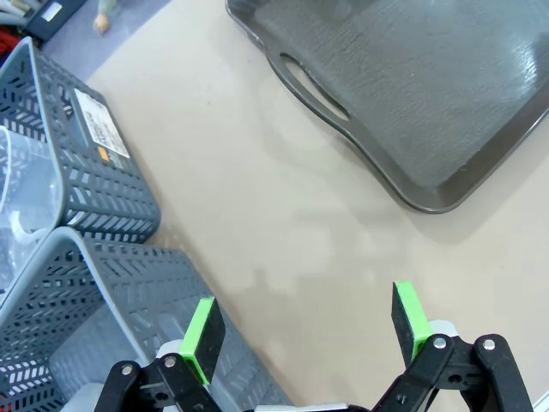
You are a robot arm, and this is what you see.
> Distance of the spot at pixel (326, 327) from the lens?
About 23.7 centimeters
> what's the real distance the spot at pixel (383, 215) to the spot at pixel (329, 24)
About 18.4 centimeters
> The spot at pixel (95, 263) is how far from the spot at pixel (514, 27)?
About 40.8 centimeters
